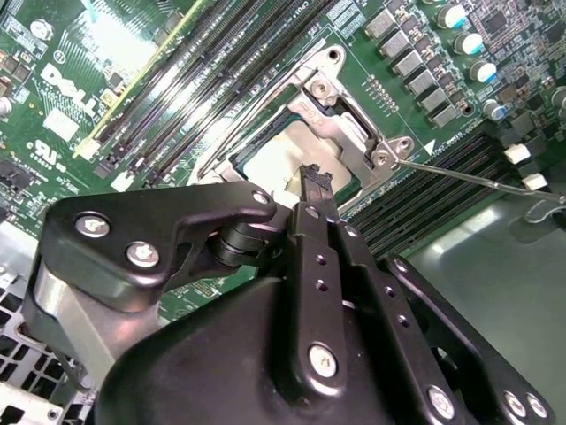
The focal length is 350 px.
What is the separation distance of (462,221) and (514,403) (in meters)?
0.135

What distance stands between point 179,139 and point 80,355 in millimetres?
119

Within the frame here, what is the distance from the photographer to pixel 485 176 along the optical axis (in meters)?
0.178

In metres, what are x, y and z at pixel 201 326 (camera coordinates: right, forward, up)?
(-0.015, 0.066, -0.022)

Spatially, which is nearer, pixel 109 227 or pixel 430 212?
pixel 109 227

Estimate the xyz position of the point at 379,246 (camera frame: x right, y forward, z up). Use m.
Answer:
(0.057, 0.205, -0.021)

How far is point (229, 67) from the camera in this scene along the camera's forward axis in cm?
15.1

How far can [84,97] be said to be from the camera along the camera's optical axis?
160mm

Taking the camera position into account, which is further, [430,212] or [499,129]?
[430,212]

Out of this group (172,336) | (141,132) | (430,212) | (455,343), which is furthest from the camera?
(430,212)

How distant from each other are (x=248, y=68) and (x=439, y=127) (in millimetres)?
91

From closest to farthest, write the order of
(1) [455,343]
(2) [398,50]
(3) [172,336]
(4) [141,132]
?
(3) [172,336] < (1) [455,343] < (2) [398,50] < (4) [141,132]

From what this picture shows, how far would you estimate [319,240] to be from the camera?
10.7 centimetres

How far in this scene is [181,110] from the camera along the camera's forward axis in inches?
6.30

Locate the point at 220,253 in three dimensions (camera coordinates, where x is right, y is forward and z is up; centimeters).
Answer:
(-1.9, 10.9, -1.3)

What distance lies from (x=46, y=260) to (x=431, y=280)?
18.3 cm

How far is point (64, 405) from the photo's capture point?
18.7 centimetres

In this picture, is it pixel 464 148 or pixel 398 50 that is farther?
pixel 464 148

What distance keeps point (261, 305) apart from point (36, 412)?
6.17 inches

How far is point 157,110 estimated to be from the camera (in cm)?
16.0

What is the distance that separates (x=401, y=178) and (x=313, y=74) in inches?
2.82

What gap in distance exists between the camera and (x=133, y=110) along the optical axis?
0.159m

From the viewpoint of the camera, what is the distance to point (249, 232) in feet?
0.356
